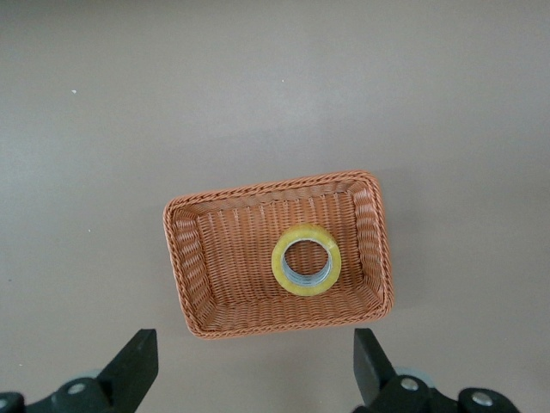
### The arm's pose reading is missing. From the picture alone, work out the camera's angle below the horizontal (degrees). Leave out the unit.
81

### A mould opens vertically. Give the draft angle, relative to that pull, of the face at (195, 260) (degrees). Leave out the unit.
25

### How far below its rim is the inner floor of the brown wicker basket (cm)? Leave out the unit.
6

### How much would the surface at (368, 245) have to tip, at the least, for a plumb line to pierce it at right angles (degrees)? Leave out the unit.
64

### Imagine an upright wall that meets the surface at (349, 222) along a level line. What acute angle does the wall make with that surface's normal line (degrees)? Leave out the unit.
2

